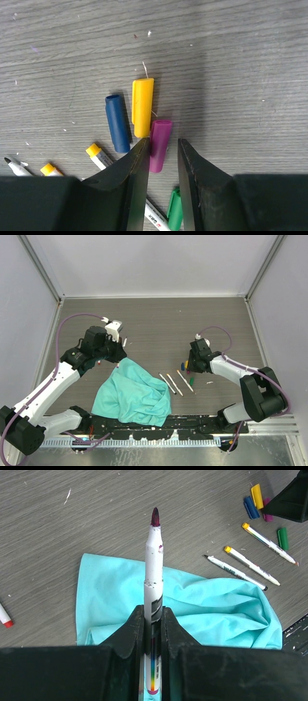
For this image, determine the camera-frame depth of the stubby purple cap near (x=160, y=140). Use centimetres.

14.2

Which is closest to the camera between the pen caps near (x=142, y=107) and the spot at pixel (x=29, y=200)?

spot at pixel (x=29, y=200)

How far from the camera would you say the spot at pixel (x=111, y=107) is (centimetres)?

14.3

